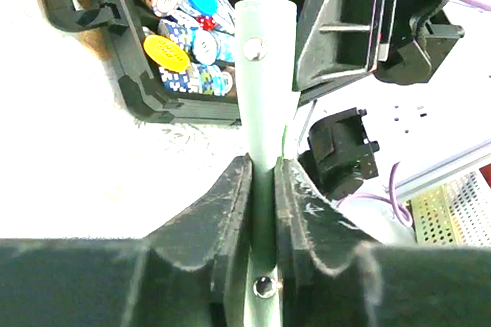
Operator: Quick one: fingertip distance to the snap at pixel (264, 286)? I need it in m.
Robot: 0.037 metres.
